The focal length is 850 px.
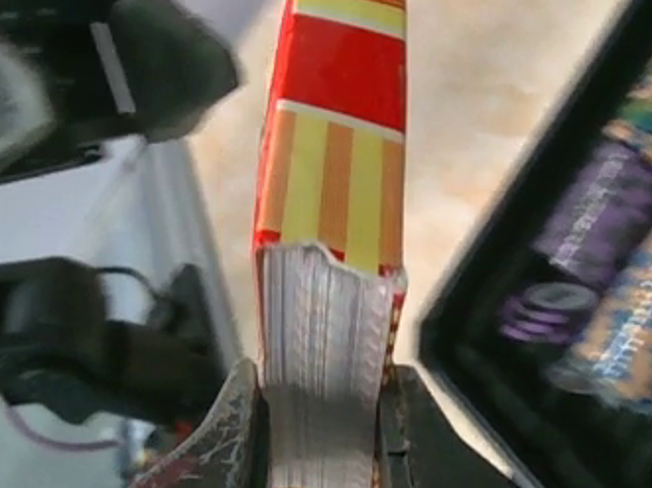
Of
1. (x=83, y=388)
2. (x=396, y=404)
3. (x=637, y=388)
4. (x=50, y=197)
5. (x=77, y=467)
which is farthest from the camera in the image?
(x=50, y=197)

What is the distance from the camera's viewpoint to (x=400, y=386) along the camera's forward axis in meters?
0.13

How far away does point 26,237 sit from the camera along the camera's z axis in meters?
0.88

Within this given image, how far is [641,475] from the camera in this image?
286 millimetres

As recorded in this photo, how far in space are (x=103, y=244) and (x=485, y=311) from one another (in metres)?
0.54

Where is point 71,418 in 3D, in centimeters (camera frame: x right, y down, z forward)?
(-15.8, 10.9, 53.7)

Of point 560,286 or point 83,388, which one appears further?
point 83,388

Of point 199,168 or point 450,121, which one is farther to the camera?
point 199,168

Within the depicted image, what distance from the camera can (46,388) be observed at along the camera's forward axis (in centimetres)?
50.8

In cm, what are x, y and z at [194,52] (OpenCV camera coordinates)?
(-4.1, -6.0, 27.1)

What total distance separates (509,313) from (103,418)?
0.45 metres

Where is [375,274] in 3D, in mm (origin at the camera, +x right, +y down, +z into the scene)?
(6, 4, 109)

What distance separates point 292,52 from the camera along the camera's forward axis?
0.14m

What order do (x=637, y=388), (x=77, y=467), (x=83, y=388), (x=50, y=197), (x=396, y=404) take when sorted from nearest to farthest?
(x=396, y=404), (x=637, y=388), (x=83, y=388), (x=77, y=467), (x=50, y=197)

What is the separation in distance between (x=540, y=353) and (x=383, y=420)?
0.23 metres

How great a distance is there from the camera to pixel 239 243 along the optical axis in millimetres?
619

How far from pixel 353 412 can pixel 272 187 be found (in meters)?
0.04

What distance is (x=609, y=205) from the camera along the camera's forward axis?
0.31 meters

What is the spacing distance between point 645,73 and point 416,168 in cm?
17.2

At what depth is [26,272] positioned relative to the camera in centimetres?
52.5

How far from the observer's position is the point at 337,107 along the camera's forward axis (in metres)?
0.13

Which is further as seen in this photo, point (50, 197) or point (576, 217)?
point (50, 197)
